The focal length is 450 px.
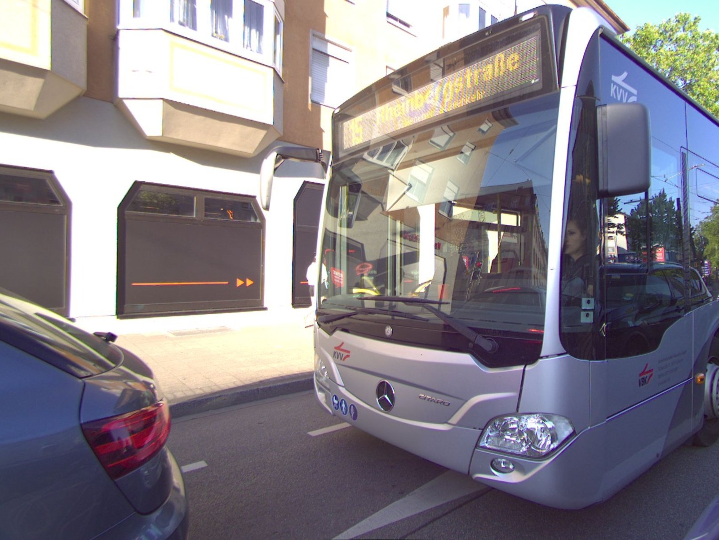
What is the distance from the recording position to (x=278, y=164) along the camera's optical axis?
4.08 m

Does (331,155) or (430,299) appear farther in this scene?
(331,155)

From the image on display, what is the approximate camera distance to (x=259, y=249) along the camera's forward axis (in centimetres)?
1011

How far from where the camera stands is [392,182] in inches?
135

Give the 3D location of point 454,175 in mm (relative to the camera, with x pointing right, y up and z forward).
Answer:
(652, 626, 3039)

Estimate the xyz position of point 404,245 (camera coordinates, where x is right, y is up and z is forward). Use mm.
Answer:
(485, 256, 4729)

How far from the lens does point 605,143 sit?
7.47ft

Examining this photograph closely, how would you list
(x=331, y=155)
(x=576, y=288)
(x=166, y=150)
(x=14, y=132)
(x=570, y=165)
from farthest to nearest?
1. (x=166, y=150)
2. (x=14, y=132)
3. (x=331, y=155)
4. (x=576, y=288)
5. (x=570, y=165)

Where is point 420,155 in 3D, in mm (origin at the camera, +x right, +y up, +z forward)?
(422, 755, 3047)

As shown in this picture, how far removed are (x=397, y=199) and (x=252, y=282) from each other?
7.17 m

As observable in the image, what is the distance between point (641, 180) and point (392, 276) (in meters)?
2.57

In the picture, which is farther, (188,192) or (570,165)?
(188,192)

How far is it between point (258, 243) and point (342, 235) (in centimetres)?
630

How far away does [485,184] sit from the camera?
283 cm

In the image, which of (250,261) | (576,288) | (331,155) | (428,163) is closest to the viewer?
(576,288)

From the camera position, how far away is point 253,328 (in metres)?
9.15

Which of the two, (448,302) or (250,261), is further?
(250,261)

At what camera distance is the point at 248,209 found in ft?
34.5

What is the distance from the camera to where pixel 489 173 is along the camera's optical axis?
2788mm

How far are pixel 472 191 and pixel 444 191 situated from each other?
0.81 feet

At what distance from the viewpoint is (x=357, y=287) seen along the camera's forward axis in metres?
4.32

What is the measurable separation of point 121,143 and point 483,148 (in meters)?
7.61

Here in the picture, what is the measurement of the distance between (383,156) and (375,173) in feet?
1.21
